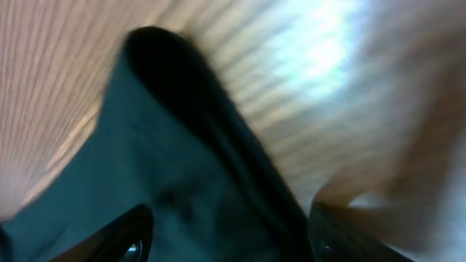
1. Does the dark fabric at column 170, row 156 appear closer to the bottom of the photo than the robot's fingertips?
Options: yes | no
no
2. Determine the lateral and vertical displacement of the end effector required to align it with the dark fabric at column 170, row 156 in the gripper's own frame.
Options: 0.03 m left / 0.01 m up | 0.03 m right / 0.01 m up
0.03 m left / 0.01 m up
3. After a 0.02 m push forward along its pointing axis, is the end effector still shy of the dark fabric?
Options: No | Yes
Yes
